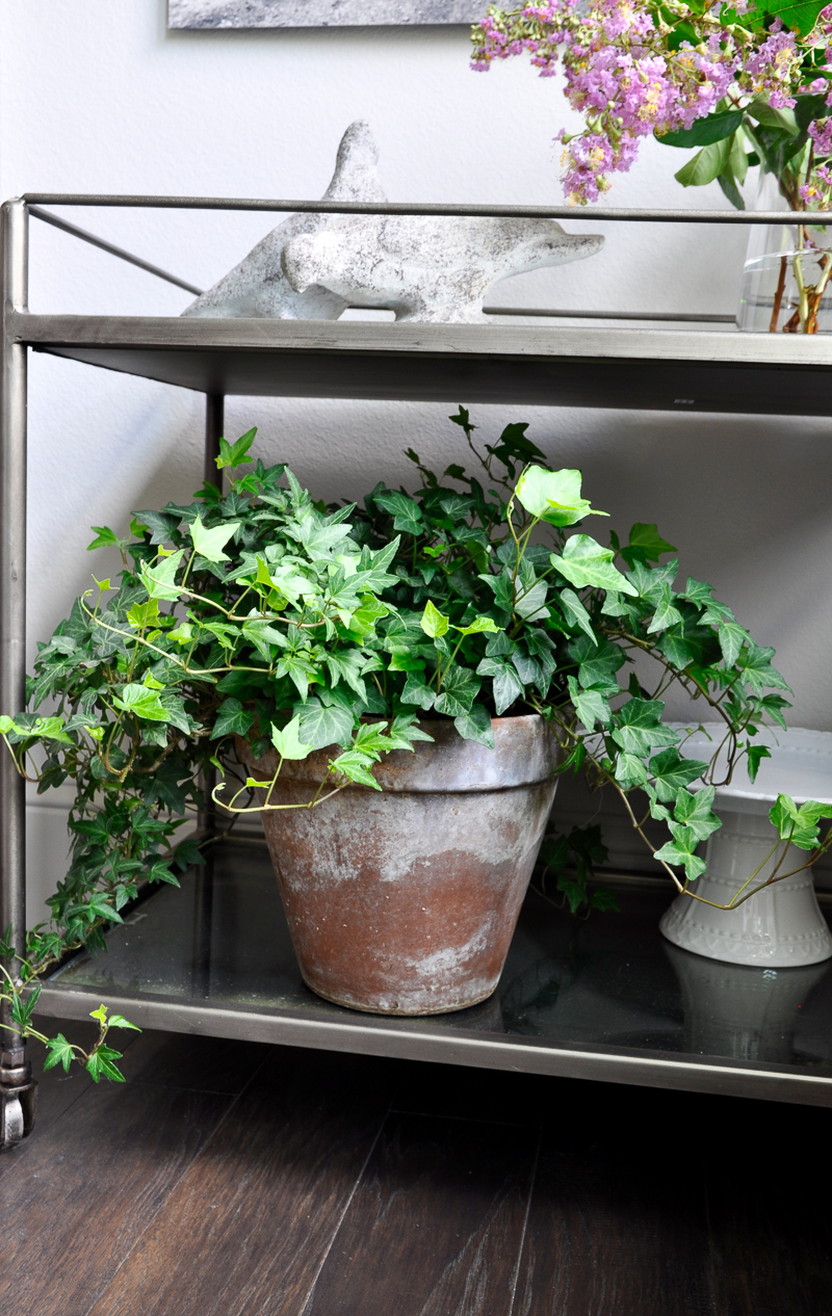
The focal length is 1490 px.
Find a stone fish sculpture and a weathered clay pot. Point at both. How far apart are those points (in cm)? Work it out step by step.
Stone fish sculpture: pixel (385, 258), depth ≈ 106.0 cm
Weathered clay pot: pixel (412, 866), depth ≈ 98.4 cm
Gap in the image plane ≈ 42.4 cm
Depth gap = 106.0 − 98.4 = 7.6 cm
Straight-line distance = √(gap in the image plane² + depth gap²) = √(42.4² + 7.6²) = 43.1 cm
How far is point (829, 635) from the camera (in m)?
1.31
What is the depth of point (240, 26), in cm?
132.2
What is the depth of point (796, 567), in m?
1.30
